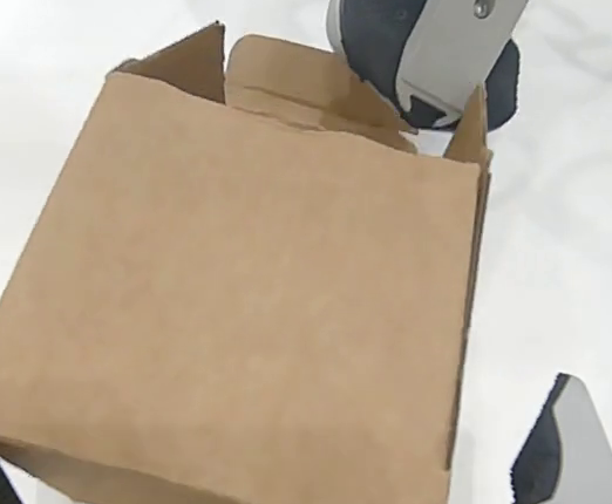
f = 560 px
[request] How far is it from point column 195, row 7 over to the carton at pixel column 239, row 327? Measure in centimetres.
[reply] approx. 21.3 cm
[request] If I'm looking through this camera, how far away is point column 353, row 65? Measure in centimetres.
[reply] approx. 16.2 cm
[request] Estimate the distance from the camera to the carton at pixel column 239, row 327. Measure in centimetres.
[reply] approx. 8.8 cm
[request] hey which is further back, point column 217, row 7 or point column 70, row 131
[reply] point column 217, row 7
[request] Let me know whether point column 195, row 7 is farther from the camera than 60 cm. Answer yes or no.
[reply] no
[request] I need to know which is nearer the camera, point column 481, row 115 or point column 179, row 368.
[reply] point column 179, row 368
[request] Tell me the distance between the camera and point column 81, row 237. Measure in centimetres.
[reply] approx. 9.5 cm
